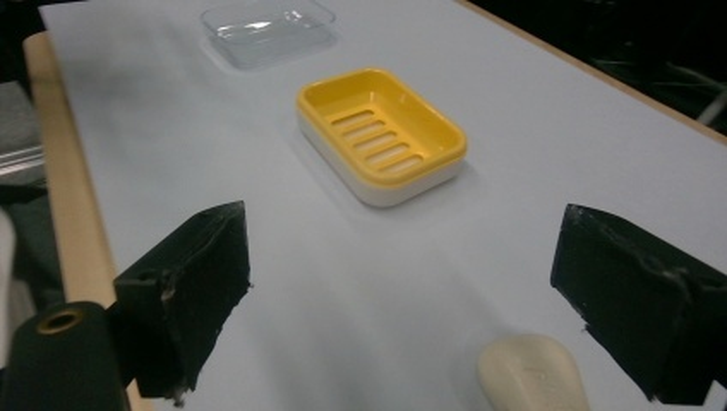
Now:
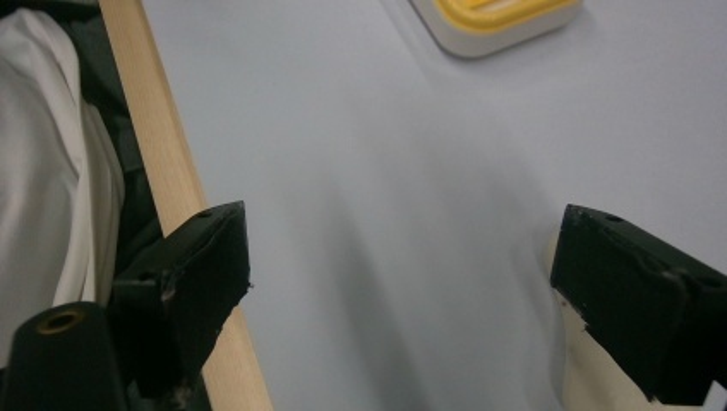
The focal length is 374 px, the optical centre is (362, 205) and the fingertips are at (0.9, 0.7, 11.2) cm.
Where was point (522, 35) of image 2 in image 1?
[423, 186]
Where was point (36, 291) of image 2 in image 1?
out of view
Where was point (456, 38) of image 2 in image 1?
[372, 193]
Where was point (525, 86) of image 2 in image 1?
[435, 225]
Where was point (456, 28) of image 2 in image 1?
[371, 185]
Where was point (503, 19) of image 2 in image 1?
[406, 176]
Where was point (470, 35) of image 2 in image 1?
[382, 189]
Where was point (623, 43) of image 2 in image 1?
[502, 186]
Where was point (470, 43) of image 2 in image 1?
[384, 196]
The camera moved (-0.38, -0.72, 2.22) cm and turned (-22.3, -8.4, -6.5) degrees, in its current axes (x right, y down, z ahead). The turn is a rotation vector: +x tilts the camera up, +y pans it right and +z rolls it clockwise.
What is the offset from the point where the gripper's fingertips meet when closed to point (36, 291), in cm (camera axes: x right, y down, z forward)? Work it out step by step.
In image 1: out of view, so can't triangulate
Depth by eye ≈ 20.8 cm
Right of the camera ≈ -18.3 cm
Down from the camera ≈ 4.9 cm
Offset = (right, down, depth) - fingertips = (-18.3, 4.9, 20.8) - (0.9, 0.7, 11.2) = (-19.2, 4.2, 9.6) cm
Between the fingers? no
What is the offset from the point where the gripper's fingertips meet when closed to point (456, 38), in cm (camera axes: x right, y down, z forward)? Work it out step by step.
In image 1: (372, 193)
Lens distortion: small, but the point shifts too little to triangulate reliably
Depth by eye ≈ 20.8 cm
Right of the camera = (x - centre x) * depth / focal length = (456 - 362) * 20.8 / 374 = 5.2 cm
Down from the camera = (y - centre y) * depth / focal length = (38 - 205) * 20.8 / 374 = -9.3 cm
Offset = (right, down, depth) - fingertips = (5.2, -9.3, 20.8) - (0.9, 0.7, 11.2) = (4.3, -10.0, 9.6) cm
Between the fingers? no
